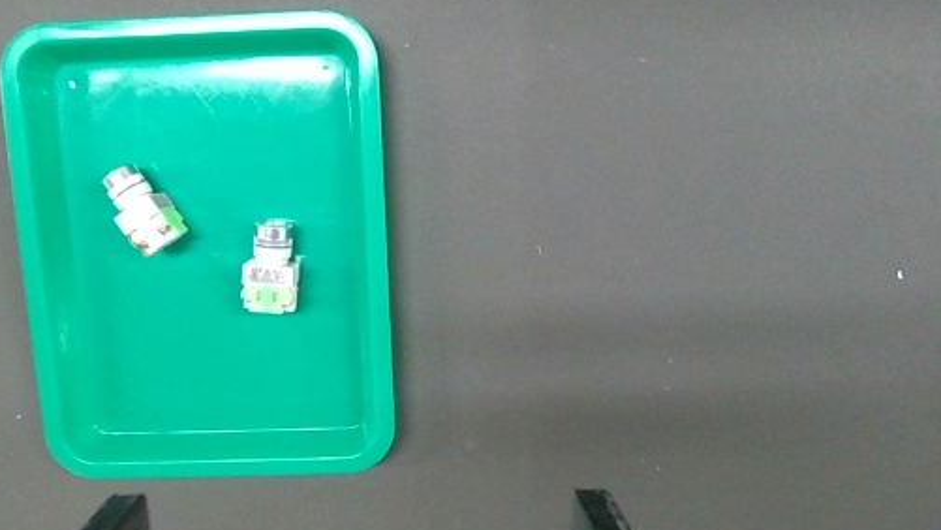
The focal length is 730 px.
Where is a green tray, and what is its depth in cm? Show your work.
Position in the image: (246, 117)
Opposite edges: (187, 19), (207, 473)
Span in the image = sqrt((207 - 187)^2 + (473 - 19)^2) = 454 px
Real span ≈ 32.6 cm
Depth = focal length * real span / span in the image = 730 * 32.6 / 454 = 52.4 cm
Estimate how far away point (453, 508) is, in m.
0.575
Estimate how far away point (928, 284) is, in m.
0.535
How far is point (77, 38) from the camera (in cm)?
49.4
